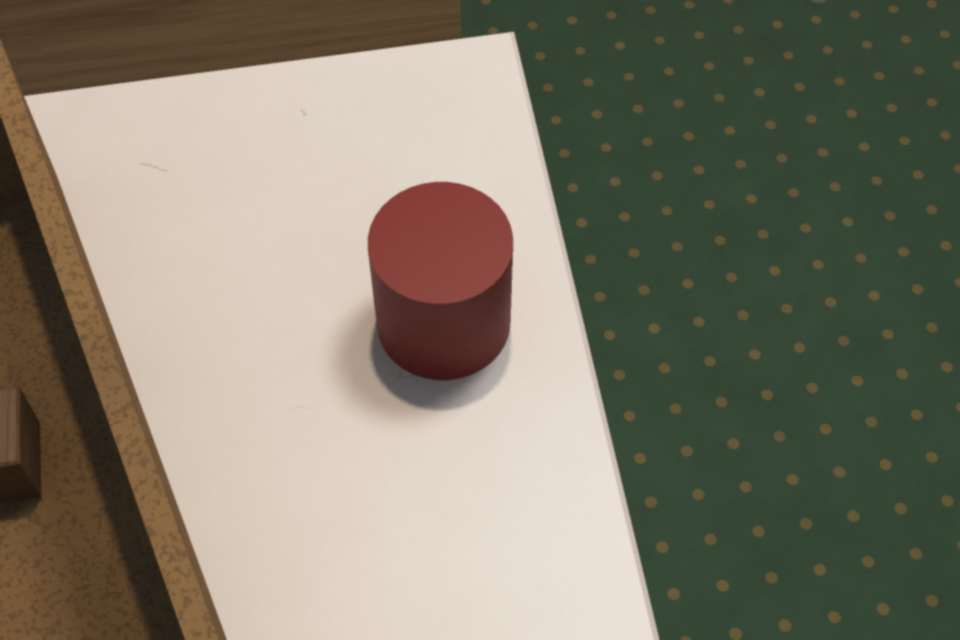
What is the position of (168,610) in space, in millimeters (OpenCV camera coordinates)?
(-93, 87, 448)

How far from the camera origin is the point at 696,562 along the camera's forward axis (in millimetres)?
1308

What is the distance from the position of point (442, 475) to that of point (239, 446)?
0.066m

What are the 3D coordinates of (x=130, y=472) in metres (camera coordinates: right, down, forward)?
(-0.092, 0.040, 0.392)

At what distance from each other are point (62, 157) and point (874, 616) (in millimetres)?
945

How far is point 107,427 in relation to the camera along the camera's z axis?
18.85 inches

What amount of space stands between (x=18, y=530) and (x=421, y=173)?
0.184 metres

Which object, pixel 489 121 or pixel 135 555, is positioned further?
pixel 489 121

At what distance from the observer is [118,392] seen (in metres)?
0.404

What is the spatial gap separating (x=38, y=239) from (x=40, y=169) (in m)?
0.079

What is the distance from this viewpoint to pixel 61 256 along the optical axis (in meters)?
0.426

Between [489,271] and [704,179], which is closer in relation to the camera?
[489,271]

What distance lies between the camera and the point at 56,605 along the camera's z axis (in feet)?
1.472

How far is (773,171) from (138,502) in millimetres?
1214

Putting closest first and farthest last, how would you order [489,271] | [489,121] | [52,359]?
[489,271]
[52,359]
[489,121]

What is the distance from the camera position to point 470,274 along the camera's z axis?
0.454 metres

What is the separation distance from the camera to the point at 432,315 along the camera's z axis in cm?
45.5

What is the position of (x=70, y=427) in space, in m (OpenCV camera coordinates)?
(-0.131, 0.034, 0.479)

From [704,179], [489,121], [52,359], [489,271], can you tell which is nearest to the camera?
[489,271]

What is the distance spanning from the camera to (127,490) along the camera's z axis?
468 millimetres

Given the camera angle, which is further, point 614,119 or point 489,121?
point 614,119

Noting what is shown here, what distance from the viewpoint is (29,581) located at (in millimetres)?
453

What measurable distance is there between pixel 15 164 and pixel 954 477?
1044mm
